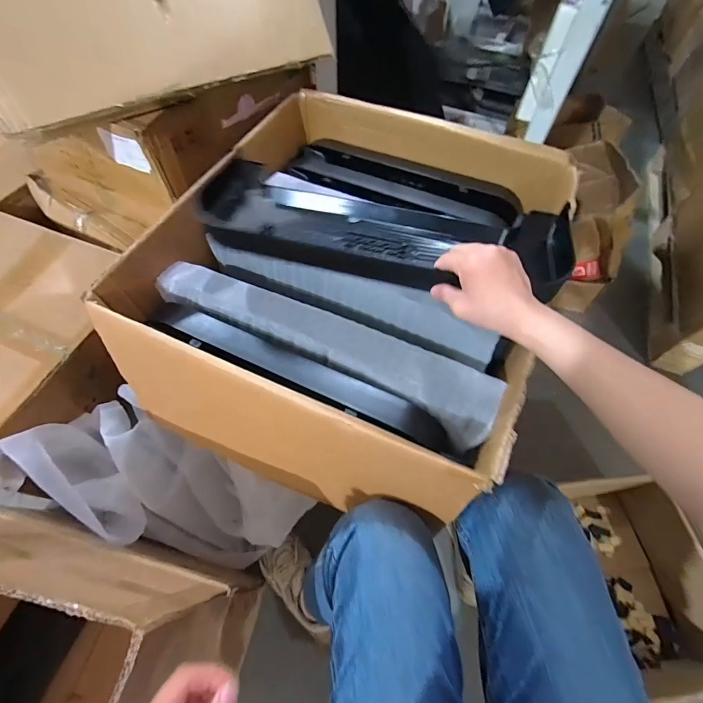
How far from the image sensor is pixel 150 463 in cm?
69.0

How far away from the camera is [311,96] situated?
685 mm

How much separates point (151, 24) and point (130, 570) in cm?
77.6

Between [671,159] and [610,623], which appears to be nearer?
[610,623]

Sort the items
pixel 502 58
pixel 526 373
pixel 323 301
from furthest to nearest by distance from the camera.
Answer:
pixel 502 58 > pixel 323 301 > pixel 526 373

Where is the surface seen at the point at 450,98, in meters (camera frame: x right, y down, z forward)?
(0.485, -1.245, 1.773)

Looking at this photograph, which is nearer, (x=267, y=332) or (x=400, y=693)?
(x=400, y=693)

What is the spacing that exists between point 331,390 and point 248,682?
0.642 meters

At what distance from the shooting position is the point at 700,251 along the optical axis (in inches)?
38.07

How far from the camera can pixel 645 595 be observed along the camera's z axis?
2.445ft

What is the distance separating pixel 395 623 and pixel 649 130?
2519 mm

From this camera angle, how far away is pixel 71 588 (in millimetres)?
382

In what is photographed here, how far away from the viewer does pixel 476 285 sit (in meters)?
0.360

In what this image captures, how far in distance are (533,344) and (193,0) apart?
0.687 metres

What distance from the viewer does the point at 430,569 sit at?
38.5 cm

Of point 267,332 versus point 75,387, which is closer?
point 267,332

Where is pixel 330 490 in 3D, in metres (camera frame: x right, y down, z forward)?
(-0.030, 0.198, 0.515)

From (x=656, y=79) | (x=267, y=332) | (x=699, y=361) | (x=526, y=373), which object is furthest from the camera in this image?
(x=656, y=79)

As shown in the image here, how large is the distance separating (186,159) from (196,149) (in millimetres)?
31

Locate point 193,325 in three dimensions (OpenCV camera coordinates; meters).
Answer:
(-0.226, -0.037, 0.518)

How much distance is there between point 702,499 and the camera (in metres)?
0.263

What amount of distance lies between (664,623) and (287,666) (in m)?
0.752

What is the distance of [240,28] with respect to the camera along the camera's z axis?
0.578 m
